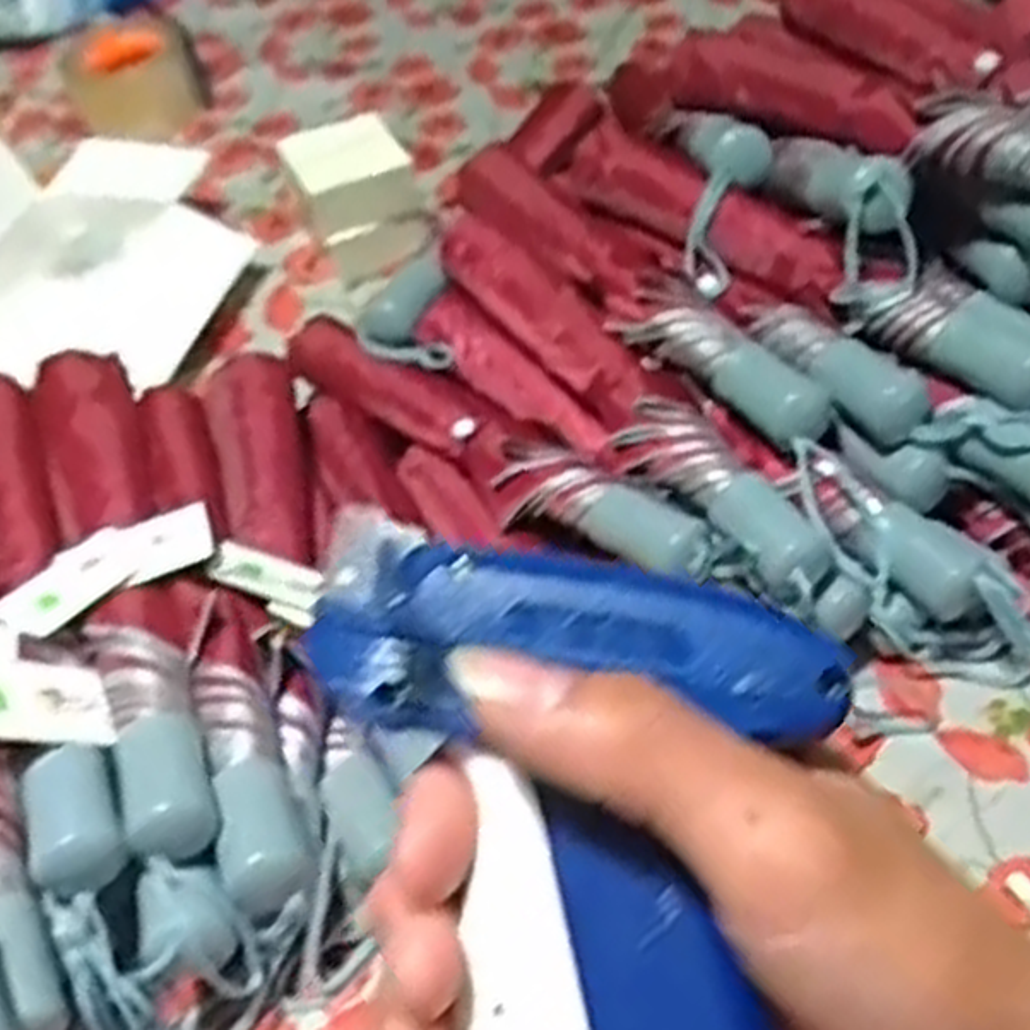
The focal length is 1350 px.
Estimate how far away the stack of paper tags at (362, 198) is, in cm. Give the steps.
Opposite edges: (325, 124), (389, 273)
Actual size: about 11.7 cm
Size in pixels = sqrt((389 - 325)^2 + (273 - 124)^2) = 162 px
Depth = focal length * actual size / size in pixels = 1350 * 11.7 / 162 = 97.5 cm
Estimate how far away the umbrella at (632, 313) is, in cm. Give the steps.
Opposite edges: (464, 170), (820, 435)
Actual size: about 26.2 cm
Size in pixels = sqrt((820 - 464)^2 + (435 - 170)^2) = 444 px
Depth = focal length * actual size / size in pixels = 1350 * 26.2 / 444 = 79.7 cm
